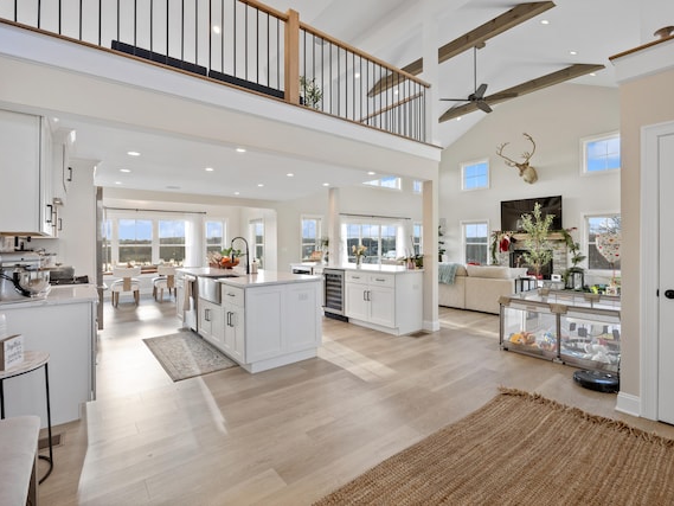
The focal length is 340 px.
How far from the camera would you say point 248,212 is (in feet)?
33.0

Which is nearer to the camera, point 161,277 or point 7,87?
point 7,87

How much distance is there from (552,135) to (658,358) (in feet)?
27.2

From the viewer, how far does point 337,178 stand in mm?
5789

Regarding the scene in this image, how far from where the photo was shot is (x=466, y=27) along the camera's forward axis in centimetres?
609

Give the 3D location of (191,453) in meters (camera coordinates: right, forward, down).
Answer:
(-0.88, 2.07, 1.21)

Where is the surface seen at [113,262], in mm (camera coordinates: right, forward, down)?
(-5425, 8287, 229)

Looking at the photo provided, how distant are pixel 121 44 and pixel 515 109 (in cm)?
978

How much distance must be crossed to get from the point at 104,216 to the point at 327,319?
612 cm

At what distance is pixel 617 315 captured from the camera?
3.14m

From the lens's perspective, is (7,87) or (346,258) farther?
(346,258)

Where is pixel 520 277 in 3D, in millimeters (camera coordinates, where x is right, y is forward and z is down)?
(3177, 5990, 430)

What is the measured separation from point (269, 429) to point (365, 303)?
292 centimetres

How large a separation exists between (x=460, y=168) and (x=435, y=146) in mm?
6601

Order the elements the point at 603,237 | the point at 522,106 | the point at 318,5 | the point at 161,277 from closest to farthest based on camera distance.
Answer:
the point at 603,237 < the point at 318,5 < the point at 161,277 < the point at 522,106

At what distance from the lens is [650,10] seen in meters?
2.63

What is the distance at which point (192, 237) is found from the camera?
9.35 meters

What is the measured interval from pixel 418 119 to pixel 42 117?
4557mm

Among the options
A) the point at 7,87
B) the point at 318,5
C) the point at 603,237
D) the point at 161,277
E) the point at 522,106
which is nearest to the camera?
the point at 7,87

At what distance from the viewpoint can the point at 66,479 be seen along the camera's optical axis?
6.01 feet

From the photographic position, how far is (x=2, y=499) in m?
1.02

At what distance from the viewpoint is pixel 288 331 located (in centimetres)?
361
